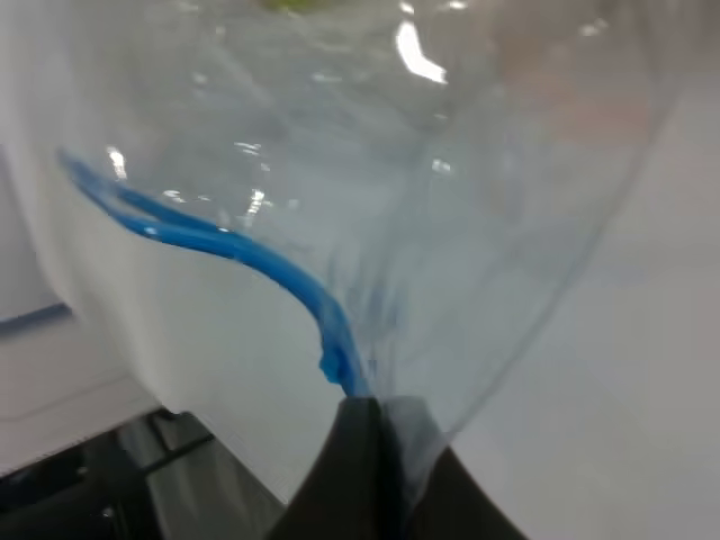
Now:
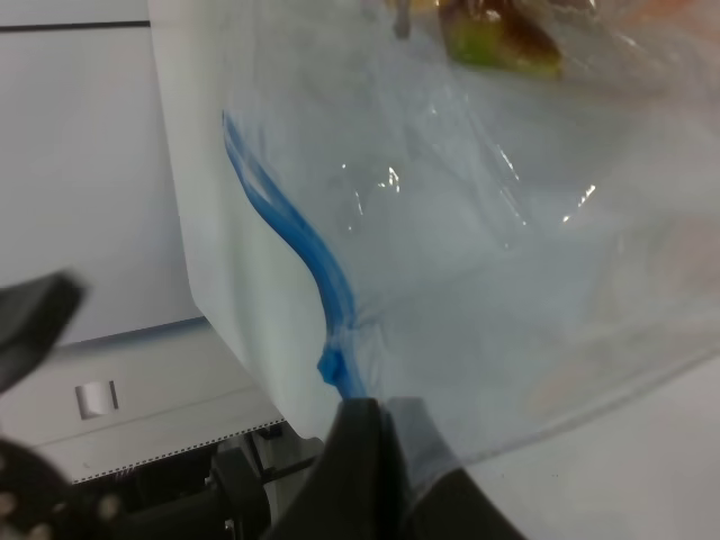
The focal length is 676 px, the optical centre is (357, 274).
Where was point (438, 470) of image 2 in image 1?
on the gripper
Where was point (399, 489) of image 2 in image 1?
on the gripper
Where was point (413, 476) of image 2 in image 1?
on the gripper
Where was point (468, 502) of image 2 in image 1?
on the gripper
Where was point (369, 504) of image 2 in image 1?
on the gripper
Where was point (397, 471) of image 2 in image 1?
on the gripper
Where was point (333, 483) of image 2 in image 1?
on the gripper
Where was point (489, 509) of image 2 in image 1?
on the gripper
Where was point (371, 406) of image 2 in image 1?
on the gripper
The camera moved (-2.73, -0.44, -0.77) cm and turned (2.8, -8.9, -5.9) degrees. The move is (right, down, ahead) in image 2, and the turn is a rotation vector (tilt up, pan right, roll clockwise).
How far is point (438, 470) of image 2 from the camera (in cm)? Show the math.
In image 1: it moves with the camera, so can't triangulate
Depth by eye: about 9.2 cm
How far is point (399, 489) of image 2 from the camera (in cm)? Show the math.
In image 1: it moves with the camera, so can't triangulate
Depth by eye: about 9.2 cm
